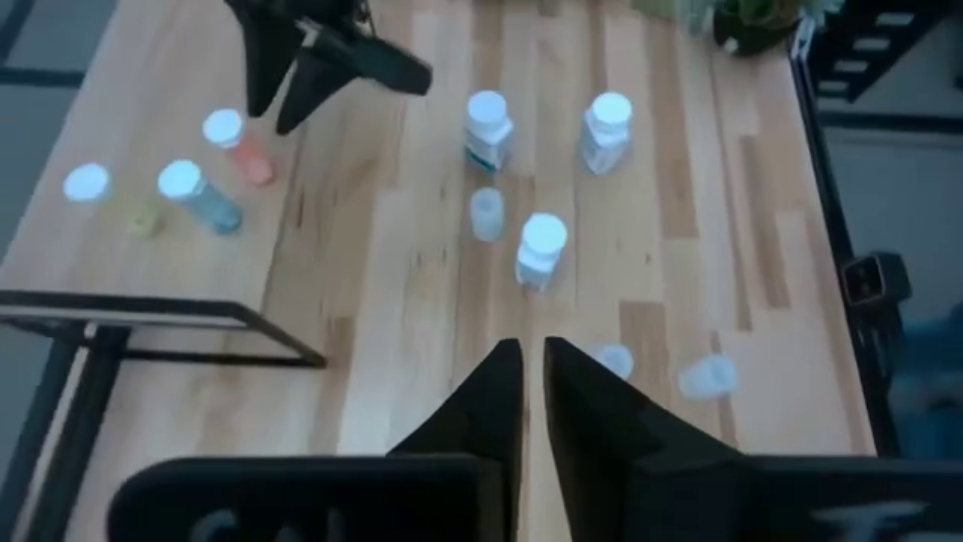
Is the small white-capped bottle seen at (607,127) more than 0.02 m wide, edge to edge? Yes.
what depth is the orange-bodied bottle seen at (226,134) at 0.323 m.
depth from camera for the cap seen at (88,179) 0.310 m.
